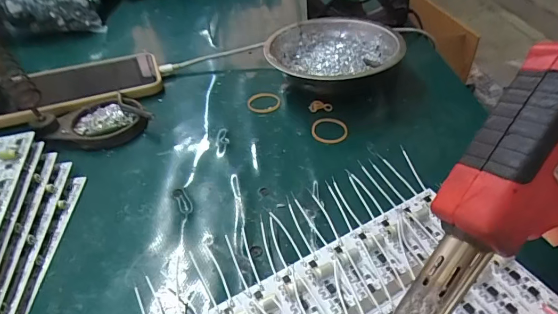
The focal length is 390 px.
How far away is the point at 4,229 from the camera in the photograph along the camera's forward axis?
0.24 meters

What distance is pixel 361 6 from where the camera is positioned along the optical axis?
1.561ft

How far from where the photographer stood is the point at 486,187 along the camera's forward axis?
0.455ft

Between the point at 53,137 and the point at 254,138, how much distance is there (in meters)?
0.17

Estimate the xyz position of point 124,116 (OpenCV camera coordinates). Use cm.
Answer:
(-14.3, -3.7, 36.4)

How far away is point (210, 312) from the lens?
0.21 meters

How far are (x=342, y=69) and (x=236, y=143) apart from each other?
13.0 centimetres

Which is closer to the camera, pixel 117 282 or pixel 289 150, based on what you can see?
pixel 117 282

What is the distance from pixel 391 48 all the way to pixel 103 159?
0.914 ft

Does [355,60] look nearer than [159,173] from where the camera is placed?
No

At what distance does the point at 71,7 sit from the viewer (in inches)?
21.28

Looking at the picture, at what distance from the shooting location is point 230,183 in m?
0.29

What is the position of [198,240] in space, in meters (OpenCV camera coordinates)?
(-0.052, 0.054, 0.254)

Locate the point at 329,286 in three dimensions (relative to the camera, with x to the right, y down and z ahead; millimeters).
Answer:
(28, 72, 218)

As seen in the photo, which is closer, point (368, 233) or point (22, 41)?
point (368, 233)

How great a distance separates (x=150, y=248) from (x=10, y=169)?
0.12 metres

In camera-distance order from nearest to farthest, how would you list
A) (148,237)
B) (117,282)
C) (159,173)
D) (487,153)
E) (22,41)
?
(487,153) → (117,282) → (148,237) → (159,173) → (22,41)

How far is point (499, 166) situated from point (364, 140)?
182 millimetres

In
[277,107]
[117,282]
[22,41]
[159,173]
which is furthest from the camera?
[22,41]

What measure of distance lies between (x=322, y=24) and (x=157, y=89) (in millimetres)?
186

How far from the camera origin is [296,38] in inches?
16.20

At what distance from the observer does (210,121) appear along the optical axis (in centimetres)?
35.6

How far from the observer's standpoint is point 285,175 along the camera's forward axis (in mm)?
295
